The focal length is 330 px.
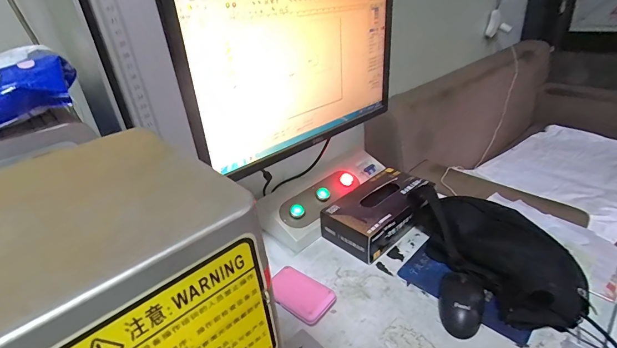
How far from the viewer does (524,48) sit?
1429 millimetres

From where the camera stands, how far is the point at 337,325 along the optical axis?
1.626 ft

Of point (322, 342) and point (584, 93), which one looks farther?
point (584, 93)

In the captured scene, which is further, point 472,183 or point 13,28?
point 472,183

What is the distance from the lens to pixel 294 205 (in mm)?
663

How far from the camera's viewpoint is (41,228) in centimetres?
11.4

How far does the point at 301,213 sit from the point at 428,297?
267 mm

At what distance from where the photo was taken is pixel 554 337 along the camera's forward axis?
448 mm

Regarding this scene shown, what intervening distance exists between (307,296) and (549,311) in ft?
1.11

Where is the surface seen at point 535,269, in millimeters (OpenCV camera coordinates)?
(332, 140, 485)

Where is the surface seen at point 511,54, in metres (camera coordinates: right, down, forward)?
(0.828, -0.486, 1.354)

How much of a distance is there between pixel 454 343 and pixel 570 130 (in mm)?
1456

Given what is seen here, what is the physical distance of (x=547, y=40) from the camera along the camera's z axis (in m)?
1.59

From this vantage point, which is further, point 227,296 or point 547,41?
point 547,41

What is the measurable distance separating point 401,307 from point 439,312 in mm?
55

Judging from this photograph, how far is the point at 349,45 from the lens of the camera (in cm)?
57.4

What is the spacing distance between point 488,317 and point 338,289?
223mm

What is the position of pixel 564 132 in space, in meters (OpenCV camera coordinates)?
(1.141, -0.184, 1.478)

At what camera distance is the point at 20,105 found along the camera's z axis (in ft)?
0.69

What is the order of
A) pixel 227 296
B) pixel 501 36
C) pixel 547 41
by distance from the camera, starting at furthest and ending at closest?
pixel 547 41 → pixel 501 36 → pixel 227 296

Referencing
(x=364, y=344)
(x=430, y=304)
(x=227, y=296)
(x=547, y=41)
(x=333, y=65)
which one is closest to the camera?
(x=227, y=296)

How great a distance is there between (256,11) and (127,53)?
183 mm

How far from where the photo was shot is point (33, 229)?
4.49 inches
